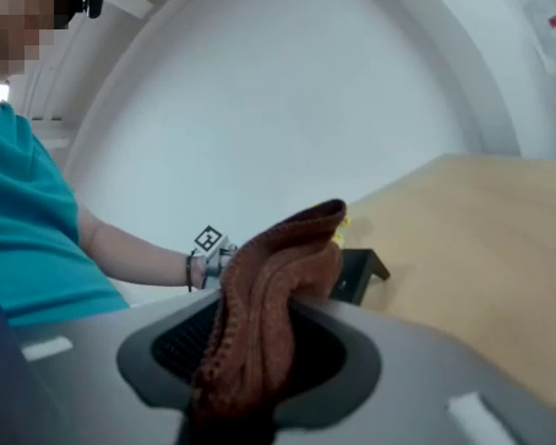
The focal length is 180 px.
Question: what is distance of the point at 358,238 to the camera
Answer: 62.9 centimetres.

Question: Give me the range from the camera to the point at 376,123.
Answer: 84.6 centimetres.

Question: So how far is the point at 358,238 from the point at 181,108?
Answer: 123.5 centimetres.

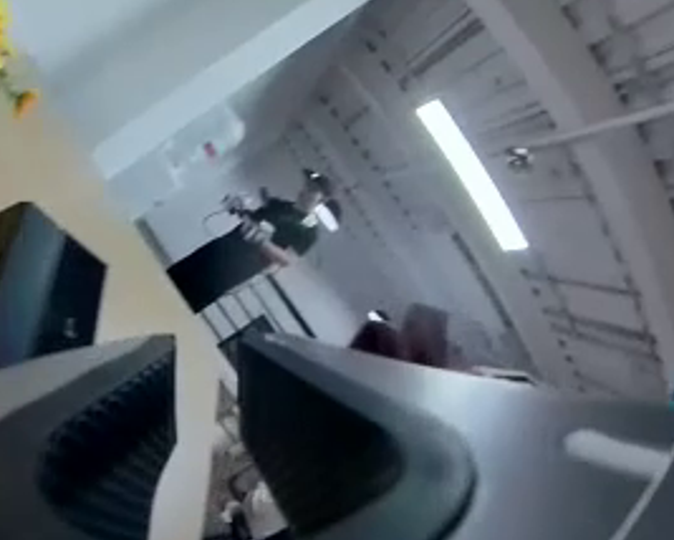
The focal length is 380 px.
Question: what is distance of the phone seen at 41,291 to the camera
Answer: 23.7 centimetres.

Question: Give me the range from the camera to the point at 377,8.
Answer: 280.9 centimetres.

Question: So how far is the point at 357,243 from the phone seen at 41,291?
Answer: 579.2 centimetres.

